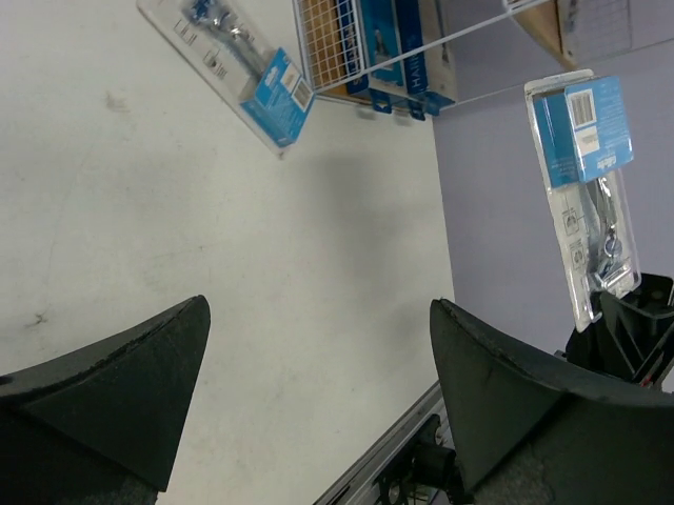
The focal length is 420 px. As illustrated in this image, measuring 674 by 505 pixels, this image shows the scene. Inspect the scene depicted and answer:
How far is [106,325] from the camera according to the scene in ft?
1.013

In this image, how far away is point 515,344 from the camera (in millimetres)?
99

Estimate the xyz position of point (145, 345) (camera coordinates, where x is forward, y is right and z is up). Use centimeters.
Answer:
(9.9, -4.5, -2.1)

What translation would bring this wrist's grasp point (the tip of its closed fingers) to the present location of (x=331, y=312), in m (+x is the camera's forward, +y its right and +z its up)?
(0.374, 0.000, -0.053)

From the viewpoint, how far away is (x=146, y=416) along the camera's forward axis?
0.328 feet

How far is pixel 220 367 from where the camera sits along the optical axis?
1.269ft

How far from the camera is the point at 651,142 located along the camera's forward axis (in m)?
0.658

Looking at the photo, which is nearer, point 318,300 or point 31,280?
point 31,280

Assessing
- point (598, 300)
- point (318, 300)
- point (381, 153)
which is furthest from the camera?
point (381, 153)

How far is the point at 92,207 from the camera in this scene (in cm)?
30.5

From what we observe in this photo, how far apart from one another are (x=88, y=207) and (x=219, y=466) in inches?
9.99

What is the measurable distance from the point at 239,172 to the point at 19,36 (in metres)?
0.194

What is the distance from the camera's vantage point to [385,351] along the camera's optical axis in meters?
0.621

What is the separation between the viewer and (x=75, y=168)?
0.297 m

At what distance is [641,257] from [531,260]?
175 mm

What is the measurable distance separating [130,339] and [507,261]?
82.6 centimetres

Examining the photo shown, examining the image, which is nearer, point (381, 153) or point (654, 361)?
point (654, 361)

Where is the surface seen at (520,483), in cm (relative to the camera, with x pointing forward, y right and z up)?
(7.8, 3.5, -4.3)

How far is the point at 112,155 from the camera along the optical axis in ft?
1.045

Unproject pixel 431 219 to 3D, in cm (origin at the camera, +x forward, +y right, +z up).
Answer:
(77.5, 18.0, 7.1)

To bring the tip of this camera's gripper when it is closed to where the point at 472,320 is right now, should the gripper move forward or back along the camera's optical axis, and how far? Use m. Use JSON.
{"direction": "back", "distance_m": 0.032}

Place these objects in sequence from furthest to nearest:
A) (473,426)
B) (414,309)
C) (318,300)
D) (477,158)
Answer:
(477,158) > (414,309) > (318,300) > (473,426)

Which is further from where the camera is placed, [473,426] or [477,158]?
[477,158]

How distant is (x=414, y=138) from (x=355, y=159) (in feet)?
0.674

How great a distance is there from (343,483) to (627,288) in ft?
1.288

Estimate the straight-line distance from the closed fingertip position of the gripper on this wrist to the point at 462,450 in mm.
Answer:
65

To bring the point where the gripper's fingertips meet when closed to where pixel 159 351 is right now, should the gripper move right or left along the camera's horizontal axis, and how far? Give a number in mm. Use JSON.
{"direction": "left", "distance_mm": 40}
